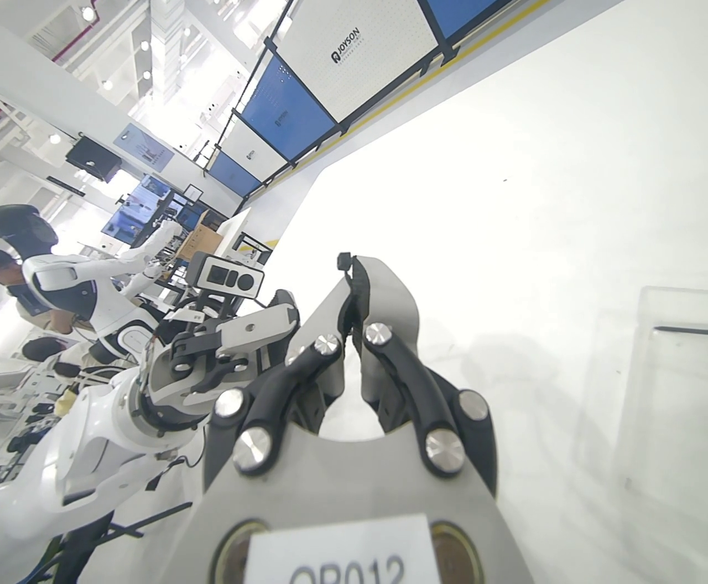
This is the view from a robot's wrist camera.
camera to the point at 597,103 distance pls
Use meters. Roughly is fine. 0.23 m
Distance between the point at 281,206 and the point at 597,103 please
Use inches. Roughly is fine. 134 in
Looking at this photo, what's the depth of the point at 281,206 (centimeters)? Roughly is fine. 330 cm
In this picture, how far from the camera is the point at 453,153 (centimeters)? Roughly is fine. 34 cm
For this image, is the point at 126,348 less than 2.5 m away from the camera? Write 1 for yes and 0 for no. 1
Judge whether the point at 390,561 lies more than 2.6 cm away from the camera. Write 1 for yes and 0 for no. 1
